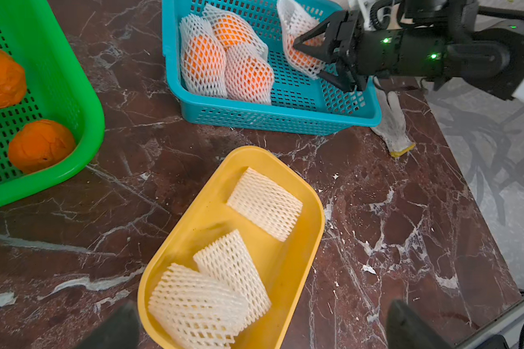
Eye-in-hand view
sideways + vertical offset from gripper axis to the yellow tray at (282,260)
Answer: 32 mm right, 214 mm down.
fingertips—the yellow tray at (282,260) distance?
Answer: 318 mm.
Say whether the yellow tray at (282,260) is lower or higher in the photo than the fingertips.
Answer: Higher.
